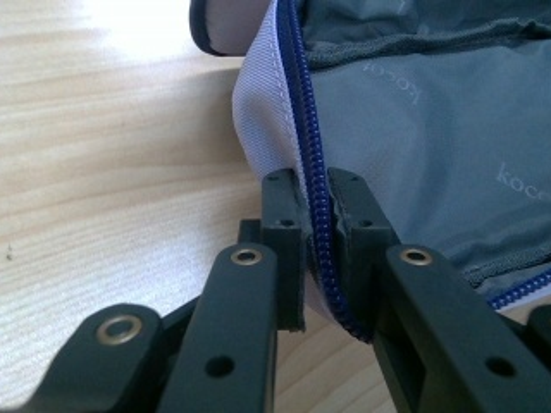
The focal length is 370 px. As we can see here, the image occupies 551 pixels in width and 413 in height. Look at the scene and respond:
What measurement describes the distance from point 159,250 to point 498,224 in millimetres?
132

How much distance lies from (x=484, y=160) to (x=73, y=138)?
181 mm

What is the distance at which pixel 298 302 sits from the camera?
0.084 meters

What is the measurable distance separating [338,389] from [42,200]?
15.0 centimetres

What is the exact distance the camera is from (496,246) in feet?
0.362

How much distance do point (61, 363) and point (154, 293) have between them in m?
0.106

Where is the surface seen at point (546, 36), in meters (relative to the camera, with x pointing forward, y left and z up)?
(0.165, -0.124, 0.077)

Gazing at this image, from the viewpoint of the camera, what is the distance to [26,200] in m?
0.164

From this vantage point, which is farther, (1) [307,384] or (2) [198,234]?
(2) [198,234]

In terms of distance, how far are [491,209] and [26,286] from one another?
172 mm

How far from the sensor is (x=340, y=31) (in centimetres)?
13.3

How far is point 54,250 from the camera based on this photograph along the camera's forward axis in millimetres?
156

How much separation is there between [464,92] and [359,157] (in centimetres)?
6.4

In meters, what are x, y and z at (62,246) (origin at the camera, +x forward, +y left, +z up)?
(0.157, 0.089, -0.017)

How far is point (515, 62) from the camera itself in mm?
156

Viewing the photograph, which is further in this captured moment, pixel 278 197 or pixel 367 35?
pixel 367 35

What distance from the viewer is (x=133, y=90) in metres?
0.205

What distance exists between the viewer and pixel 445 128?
13.0 cm

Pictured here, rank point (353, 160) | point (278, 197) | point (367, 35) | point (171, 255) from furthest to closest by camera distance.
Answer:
point (171, 255), point (367, 35), point (353, 160), point (278, 197)

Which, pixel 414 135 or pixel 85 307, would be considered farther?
pixel 85 307

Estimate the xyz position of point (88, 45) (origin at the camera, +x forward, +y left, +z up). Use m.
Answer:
(0.214, 0.107, 0.092)

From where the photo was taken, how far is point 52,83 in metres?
0.196

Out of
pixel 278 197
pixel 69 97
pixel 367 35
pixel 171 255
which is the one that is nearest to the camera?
pixel 278 197
